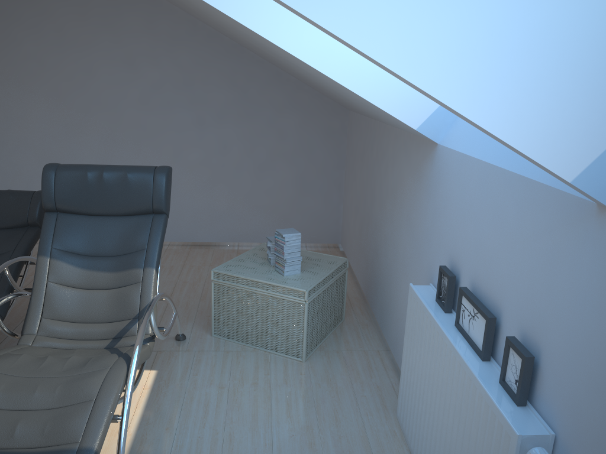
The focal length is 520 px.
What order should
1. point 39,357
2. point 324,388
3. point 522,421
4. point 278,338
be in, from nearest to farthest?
point 522,421
point 39,357
point 324,388
point 278,338

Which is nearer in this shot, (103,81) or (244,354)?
(244,354)

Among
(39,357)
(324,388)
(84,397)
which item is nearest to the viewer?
(84,397)

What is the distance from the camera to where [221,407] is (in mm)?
2955

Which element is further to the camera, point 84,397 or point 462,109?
point 84,397

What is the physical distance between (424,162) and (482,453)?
5.19ft

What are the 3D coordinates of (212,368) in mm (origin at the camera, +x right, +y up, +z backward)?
(-574, -902, -3339)

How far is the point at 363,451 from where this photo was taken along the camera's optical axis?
8.67 feet

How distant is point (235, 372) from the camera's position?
3.31 m

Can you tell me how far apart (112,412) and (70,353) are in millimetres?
669

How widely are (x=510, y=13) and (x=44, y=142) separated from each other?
16.9 feet

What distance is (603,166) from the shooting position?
132 centimetres

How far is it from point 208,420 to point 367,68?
202 centimetres

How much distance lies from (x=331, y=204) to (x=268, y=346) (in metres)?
2.47

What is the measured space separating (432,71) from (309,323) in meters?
2.45

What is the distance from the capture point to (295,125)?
5.46 m

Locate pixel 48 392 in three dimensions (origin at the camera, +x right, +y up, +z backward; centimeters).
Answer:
(-105, -68, -217)

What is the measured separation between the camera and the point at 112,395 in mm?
2143

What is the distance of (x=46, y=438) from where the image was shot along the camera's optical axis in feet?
6.57

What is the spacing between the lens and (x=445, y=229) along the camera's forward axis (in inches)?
101

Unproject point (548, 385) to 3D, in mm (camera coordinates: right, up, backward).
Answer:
(763, -493, -1628)

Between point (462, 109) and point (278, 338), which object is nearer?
point (462, 109)

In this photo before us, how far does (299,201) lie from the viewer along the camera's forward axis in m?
5.68
